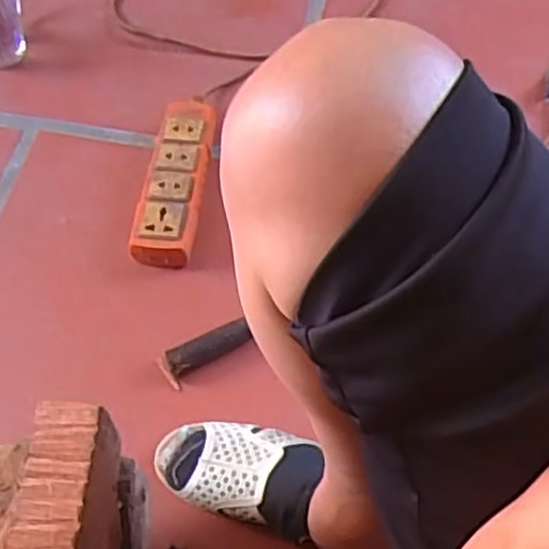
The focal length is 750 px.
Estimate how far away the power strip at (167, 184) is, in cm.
80.6
